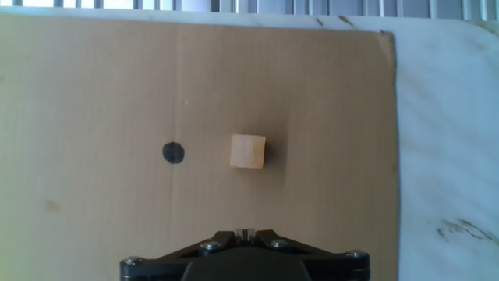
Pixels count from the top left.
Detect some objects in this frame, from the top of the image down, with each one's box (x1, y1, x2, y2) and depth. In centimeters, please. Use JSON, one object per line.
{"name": "brown cardboard sheet", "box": [0, 16, 398, 281], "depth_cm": 33.5}
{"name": "wooden cube", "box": [231, 134, 266, 169], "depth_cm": 32.0}

